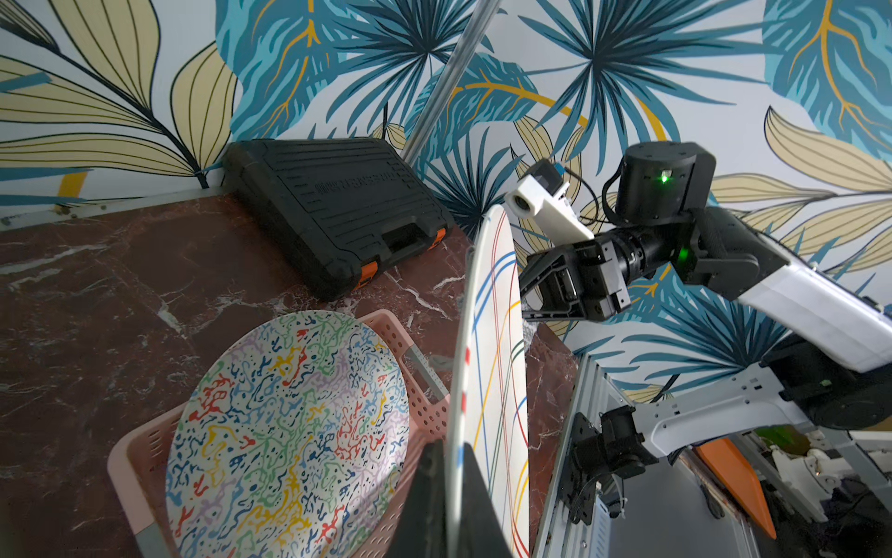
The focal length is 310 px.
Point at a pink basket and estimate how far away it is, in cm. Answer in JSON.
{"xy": [137, 460], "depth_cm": 24.9}
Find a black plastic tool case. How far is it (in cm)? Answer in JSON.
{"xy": [339, 198], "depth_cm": 54.1}
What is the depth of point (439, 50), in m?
0.716
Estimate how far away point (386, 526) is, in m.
0.355
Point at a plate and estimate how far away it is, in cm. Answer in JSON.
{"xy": [292, 436], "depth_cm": 32.7}
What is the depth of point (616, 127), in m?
0.655
